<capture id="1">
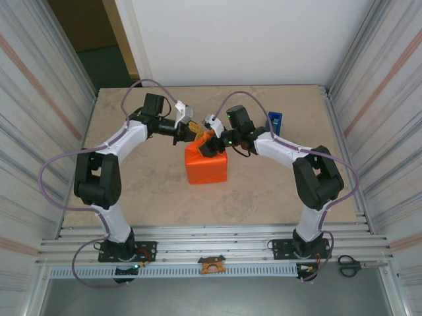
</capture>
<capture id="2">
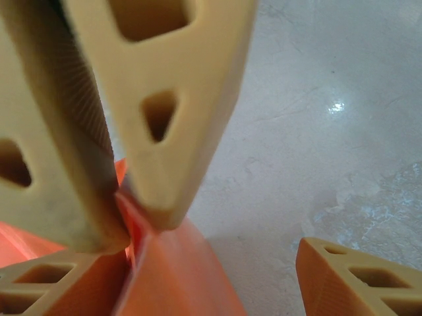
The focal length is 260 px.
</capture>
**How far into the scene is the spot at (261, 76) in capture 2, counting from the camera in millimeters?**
329 mm

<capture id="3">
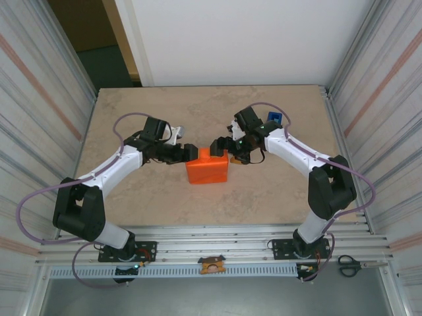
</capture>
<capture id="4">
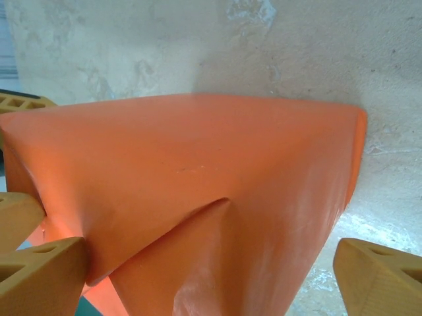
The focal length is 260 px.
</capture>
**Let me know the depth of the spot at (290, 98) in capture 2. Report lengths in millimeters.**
299 mm

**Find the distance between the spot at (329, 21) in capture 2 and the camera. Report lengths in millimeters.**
345 mm

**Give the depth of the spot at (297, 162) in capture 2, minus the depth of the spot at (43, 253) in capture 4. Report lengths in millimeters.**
177 mm

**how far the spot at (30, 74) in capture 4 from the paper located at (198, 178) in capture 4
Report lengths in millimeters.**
551 mm

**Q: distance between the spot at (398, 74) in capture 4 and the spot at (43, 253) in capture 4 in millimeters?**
189 mm

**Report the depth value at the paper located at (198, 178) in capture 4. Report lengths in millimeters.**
70 mm

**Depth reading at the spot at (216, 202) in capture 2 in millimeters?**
258 mm

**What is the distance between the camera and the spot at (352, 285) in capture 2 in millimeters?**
61 mm

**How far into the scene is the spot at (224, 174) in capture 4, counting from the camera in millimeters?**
71 mm

